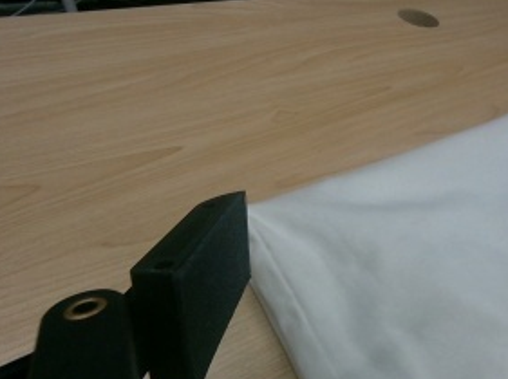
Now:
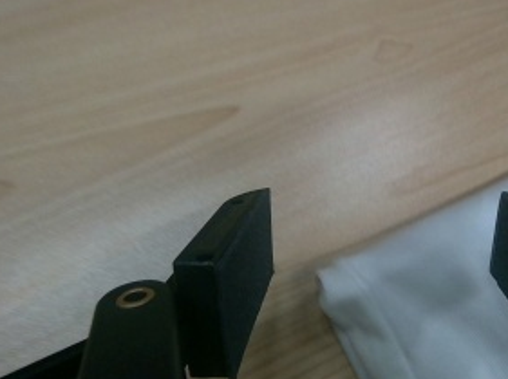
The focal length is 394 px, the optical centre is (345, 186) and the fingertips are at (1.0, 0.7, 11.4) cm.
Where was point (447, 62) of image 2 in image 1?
[321, 120]
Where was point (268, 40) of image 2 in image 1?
[203, 113]
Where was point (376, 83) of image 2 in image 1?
[272, 132]
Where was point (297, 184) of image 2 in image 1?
[216, 184]
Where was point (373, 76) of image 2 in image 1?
[270, 129]
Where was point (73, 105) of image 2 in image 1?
[79, 148]
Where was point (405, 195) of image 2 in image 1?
[286, 188]
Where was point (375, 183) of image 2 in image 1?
[266, 182]
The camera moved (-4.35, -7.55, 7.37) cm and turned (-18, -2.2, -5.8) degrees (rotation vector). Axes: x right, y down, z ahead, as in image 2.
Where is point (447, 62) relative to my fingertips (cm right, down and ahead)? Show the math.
Match in image 1: (321, 120)
Lens distortion: small
Without the rotation = (321, 120) rotated by (18, 2.2, 5.8) degrees = (349, -20)
Parallax in x = 349 - 447 = -98 px
Pixels from centre = 349 - 345 = 4 px
Depth = (focal length × move right - pixels from centre × move ahead) / parallax = (394 × (-4.35) - 4 × 7.37) / (-98) = (-1713.9 - 29.48) / (-98) = -1743.38 / (-98) = 17.8 cm
Right of the camera = (x - centre x) × depth / focal length = (447 - 345) × 17.8 / 394 = 4.6 cm
Down from the camera = (y - centre y) × depth / focal length = (62 - 186) × 17.8 / 394 = -5.6 cm
From the fingertips = (right, down, depth) - fingertips = (4.6, -5.6, 17.8) - (1.0, 0.7, 11.4) = (3.6, -6.3, 6.4) cm
If I closed now, would that point be between the fingertips? no
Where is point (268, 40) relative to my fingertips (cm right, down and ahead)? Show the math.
Match in image 1: (203, 113)
Lens distortion: small
Without the rotation = (203, 113) rotated by (18, 2.2, 5.8) degrees = (219, -41)
Parallax in y = -41 - 40 = -81 px
Pixels from centre = -41 - 186 = -227 px
Depth = (focal length × move down - pixels from centre × move ahead) / parallax = (394 × (-7.55) - (-227) × 7.37) / (-81) = (-2974.7 - (-1672.99)) / (-81) = -1301.71 / (-81) = 16.1 cm
Right of the camera = (x - centre x) × depth / focal length = (268 - 345) × 16.1 / 394 = -3.1 cm
Down from the camera = (y - centre y) × depth / focal length = (40 - 186) × 16.1 / 394 = -6.0 cm
From the fingertips = (right, down, depth) - fingertips = (-3.1, -6.0, 16.1) - (1.0, 0.7, 11.4) = (-4.1, -6.7, 4.7) cm
If I closed now, would that point be between the fingertips? no
